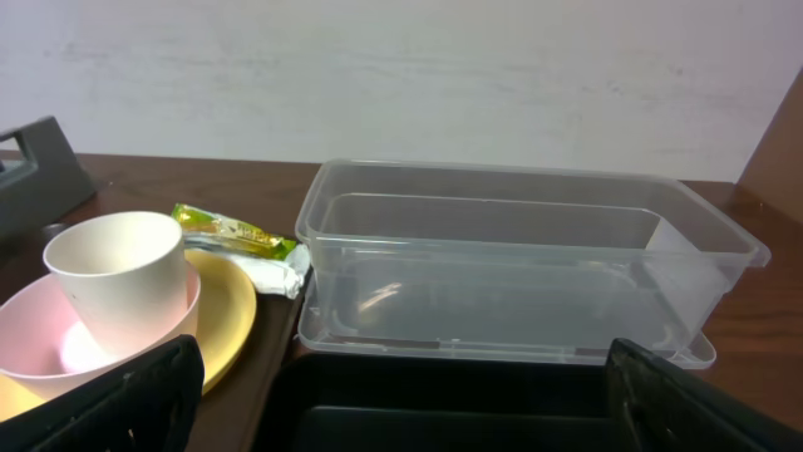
Prompt: A card covers exactly one half of the image, left or right. Which half must it be if the white cup is showing?
Response: right

Prompt: From which side should air be blown at the white cup to move it away from the photo's middle, left or right?
Response: right

